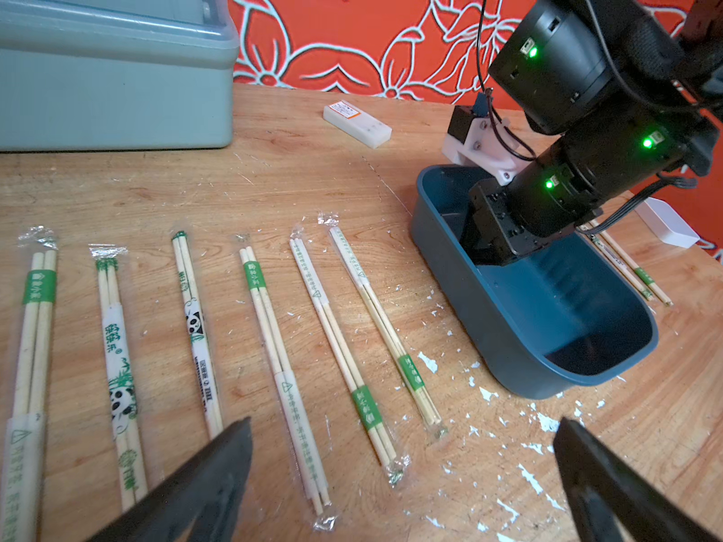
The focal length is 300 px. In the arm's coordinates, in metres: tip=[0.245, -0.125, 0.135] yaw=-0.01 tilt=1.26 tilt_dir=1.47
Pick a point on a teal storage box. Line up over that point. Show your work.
Teal storage box: pixel (86, 74)
Spot straight below the gripper: (345, 502)
Gap right in the image ≈ -0.254 m
Gap up in the image ≈ 0.245 m
Image right, in the arm's axes = (cos(yaw), sin(yaw)) = (cos(-0.01), sin(-0.01)) = (1.000, -0.010)
Image up, in the arm's axes = (-sin(yaw), cos(yaw)) = (0.010, 1.000)
Move = gap right * image right + gap up * image up = -0.254 * (1.000, -0.010) + 0.245 * (0.010, 1.000) = (-0.252, 0.248) m
New position = tip + move = (0.245, -0.125) + (-0.252, 0.248) = (-0.007, 0.123) m
Length of the move = sqrt((-0.252)^2 + 0.248^2) = 0.354 m
Lined up to begin with (within 0.02 m)? 0.354 >= 0.02, so no
